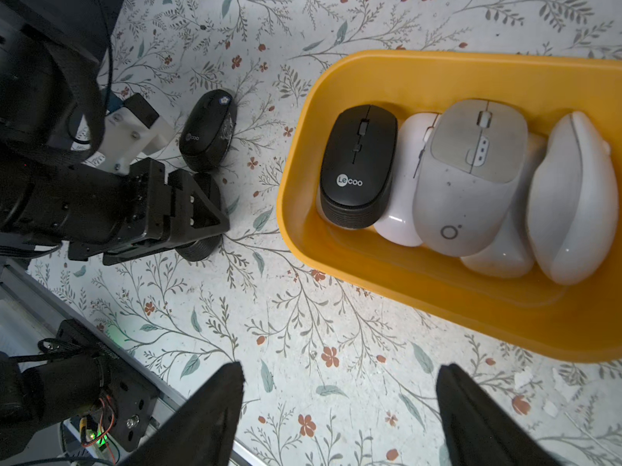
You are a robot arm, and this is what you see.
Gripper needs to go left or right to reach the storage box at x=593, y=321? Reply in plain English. Pretty sure it's right.
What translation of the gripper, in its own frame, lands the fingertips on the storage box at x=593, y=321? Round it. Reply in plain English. Shift 16 cm right, 3 cm down and 6 cm forward.
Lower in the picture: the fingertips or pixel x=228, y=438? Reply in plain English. Pixel x=228, y=438 is lower in the picture.
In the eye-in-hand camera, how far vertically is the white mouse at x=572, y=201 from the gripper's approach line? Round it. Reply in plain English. Roughly 3 cm up.
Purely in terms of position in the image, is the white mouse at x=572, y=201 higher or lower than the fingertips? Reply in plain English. The white mouse at x=572, y=201 is higher in the image.
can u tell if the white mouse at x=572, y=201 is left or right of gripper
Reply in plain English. Right, that's it.
